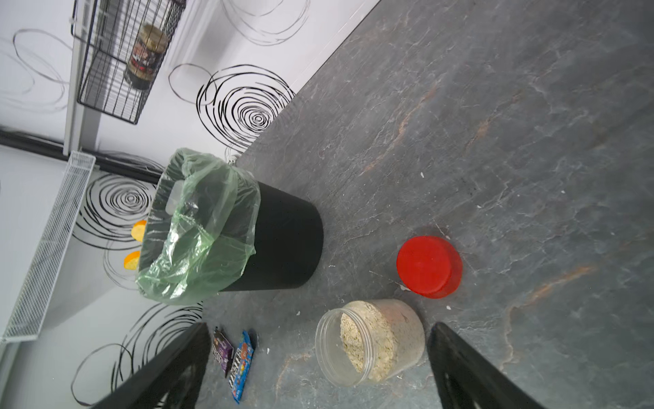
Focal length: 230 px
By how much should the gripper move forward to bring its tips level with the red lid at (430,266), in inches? around 5.8 in
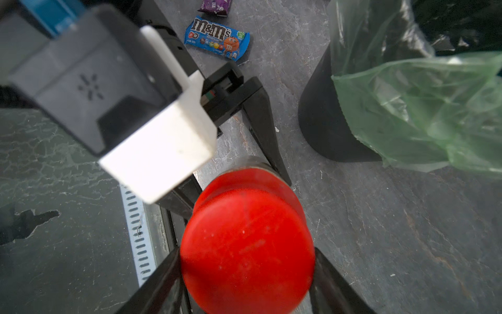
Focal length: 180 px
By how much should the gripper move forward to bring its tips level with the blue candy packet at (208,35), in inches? around 13.8 in
